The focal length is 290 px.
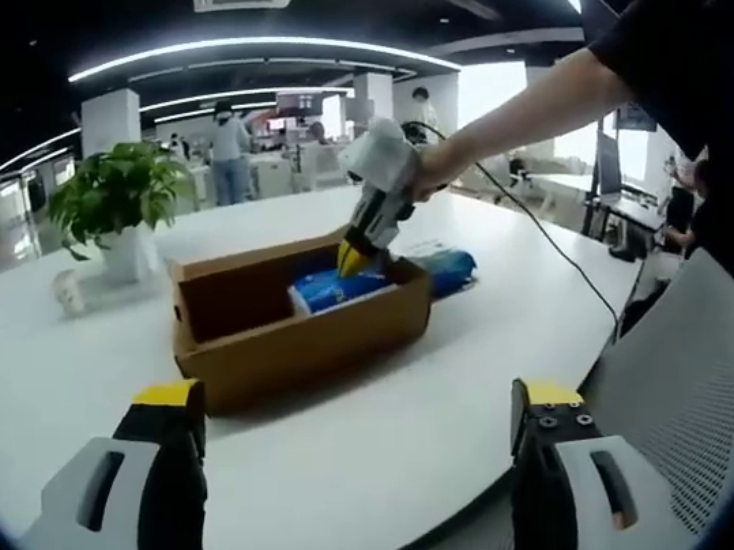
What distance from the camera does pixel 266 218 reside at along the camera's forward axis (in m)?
0.856

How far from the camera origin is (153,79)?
3413 mm

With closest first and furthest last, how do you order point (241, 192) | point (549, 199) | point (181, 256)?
1. point (181, 256)
2. point (549, 199)
3. point (241, 192)

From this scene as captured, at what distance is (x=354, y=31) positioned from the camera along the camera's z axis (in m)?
3.597

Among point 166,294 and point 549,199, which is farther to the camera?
point 549,199

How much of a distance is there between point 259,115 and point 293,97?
10.769 ft

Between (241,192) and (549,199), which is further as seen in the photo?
(241,192)

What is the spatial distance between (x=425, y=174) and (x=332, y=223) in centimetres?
49.9

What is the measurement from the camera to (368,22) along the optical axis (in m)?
3.292

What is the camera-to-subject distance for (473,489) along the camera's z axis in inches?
7.23

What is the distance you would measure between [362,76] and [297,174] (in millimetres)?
4192

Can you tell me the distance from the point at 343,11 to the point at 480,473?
4801mm

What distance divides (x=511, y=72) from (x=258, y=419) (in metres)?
6.087

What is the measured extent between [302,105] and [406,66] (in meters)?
3.892

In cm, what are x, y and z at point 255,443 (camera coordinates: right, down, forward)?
(-10.4, 16.2, 22.7)

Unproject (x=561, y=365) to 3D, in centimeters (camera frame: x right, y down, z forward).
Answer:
(25.4, 12.1, 30.0)

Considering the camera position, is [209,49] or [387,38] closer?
[209,49]

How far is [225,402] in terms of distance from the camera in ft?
0.814

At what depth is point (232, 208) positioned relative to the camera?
99.4cm

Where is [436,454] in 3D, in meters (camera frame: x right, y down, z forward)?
(0.065, 0.164, 0.222)

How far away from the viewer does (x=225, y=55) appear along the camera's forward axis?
11.782 feet

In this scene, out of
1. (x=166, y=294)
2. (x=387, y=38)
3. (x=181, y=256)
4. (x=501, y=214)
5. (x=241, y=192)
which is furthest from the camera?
(x=387, y=38)

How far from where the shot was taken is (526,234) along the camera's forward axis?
2.383 feet
